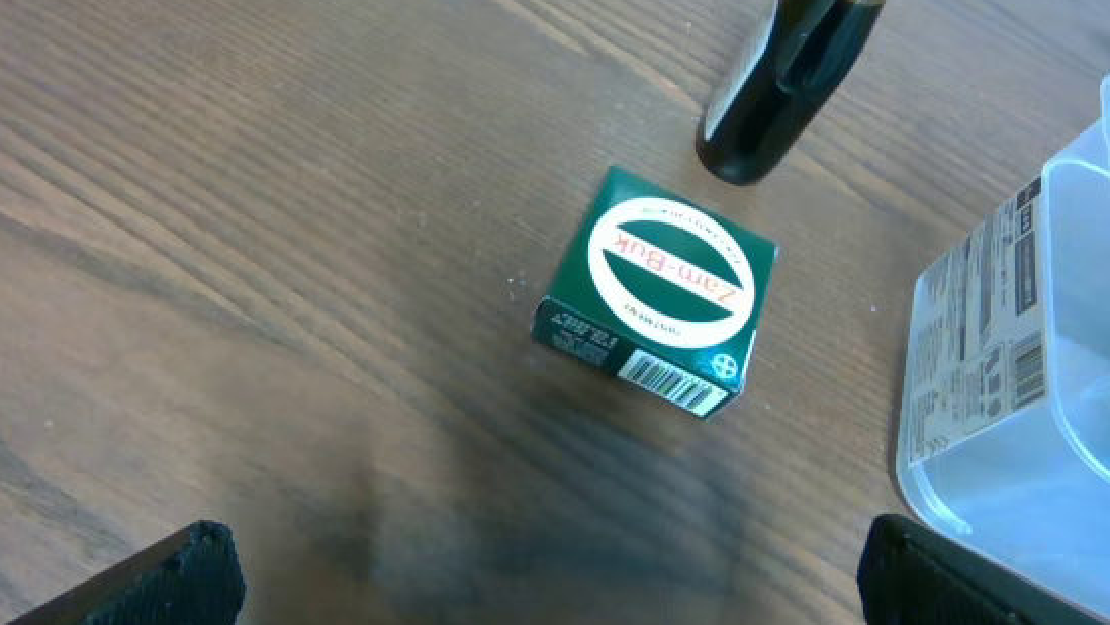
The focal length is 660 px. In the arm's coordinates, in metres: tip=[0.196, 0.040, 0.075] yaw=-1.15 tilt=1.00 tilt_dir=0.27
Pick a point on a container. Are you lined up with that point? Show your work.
Container: at (1036, 464)
Where the gripper would land if lowered vertically: (449, 618)
Error right in the picture ≈ 0.137 m
Error up in the picture ≈ 0.033 m
Picture right, in the arm's axes = (cos(yaw), sin(yaw)) = (cos(-1.15), sin(-1.15)) = (0.408, -0.913)
Picture up, in the arm's axes = (-sin(yaw), cos(yaw)) = (0.913, 0.408)
Move = error right × picture right + error up × picture up = 0.137 × (0.408, -0.913) + 0.033 × (0.913, 0.408) = (0.086, -0.112) m
Goal = tip + move = (0.196, 0.040) + (0.086, -0.112) = (0.282, -0.072) m
Distance to move = √(0.086² + (-0.112)²) = 0.141 m
Lined up (within 0.02 m)? 0.141 ≥ 0.02, so no
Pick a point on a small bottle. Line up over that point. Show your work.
Small bottle: at (787, 73)
Where the gripper would land if lowered vertically: (449, 618)
Error right in the picture ≈ 0.096 m
Error up in the picture ≈ 0.166 m
Picture right, in the arm's axes = (cos(yaw), sin(yaw)) = (cos(-1.15), sin(-1.15)) = (0.408, -0.913)
Picture up, in the arm's axes = (-sin(yaw), cos(yaw)) = (0.913, 0.408)
Move = error right × picture right + error up × picture up = 0.096 × (0.408, -0.913) + 0.166 × (0.913, 0.408) = (0.191, -0.020) m
Goal = tip + move = (0.196, 0.040) + (0.191, -0.020) = (0.387, 0.020) m
Distance to move = √(0.191² + (-0.020)²) = 0.192 m
Already lined up (within 0.02 m)? 0.192 ≥ 0.02, so no
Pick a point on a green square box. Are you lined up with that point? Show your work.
Green square box: at (648, 310)
Where the gripper would land if lowered vertically: (449, 618)
Error right in the picture ≈ 0.051 m
Error up in the picture ≈ 0.084 m
Picture right, in the arm's axes = (cos(yaw), sin(yaw)) = (cos(-1.15), sin(-1.15)) = (0.408, -0.913)
Picture up, in the arm's axes = (-sin(yaw), cos(yaw)) = (0.913, 0.408)
Move = error right × picture right + error up × picture up = 0.051 × (0.408, -0.913) + 0.084 × (0.913, 0.408) = (0.098, -0.012) m
Goal = tip + move = (0.196, 0.040) + (0.098, -0.012) = (0.294, 0.028) m
Distance to move = √(0.098² + (-0.012)²) = 0.099 m
Lined up (within 0.02 m)? 0.099 ≥ 0.02, so no
